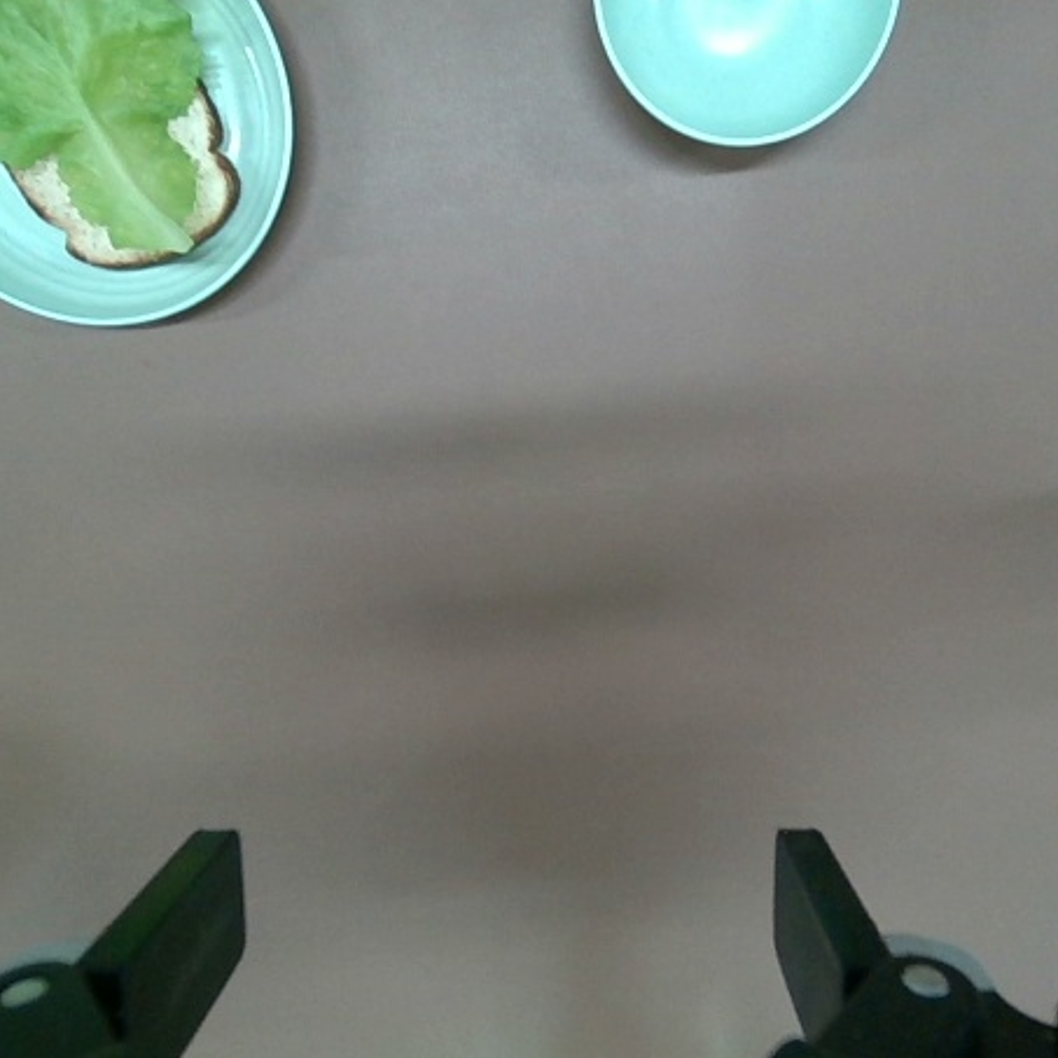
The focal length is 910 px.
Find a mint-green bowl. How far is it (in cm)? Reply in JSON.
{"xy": [748, 31], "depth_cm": 43.4}
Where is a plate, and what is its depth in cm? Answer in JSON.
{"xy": [258, 101], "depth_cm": 43.7}
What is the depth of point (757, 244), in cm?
47.2
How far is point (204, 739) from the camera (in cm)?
54.1
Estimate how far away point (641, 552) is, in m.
0.517
